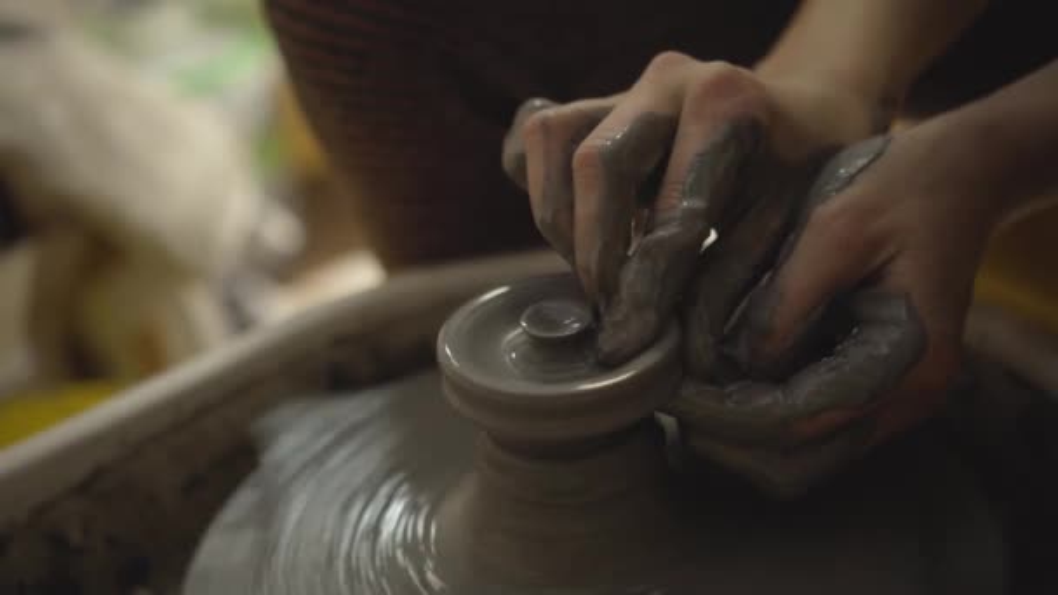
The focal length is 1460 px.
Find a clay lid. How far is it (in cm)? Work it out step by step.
Position in the image: (547, 366)
Endpoints: (437, 343), (674, 390)
Size in pixels = sqrt((674 - 437)**2 + (390 - 343)**2) = 242 px
Physical size ~ 8.3 cm
Depth = focal length * physical size / size in pixels = 1460 * 8.3 / 242 = 50.1 cm
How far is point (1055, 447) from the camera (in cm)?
59.9
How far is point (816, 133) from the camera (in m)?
0.577
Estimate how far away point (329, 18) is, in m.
0.695
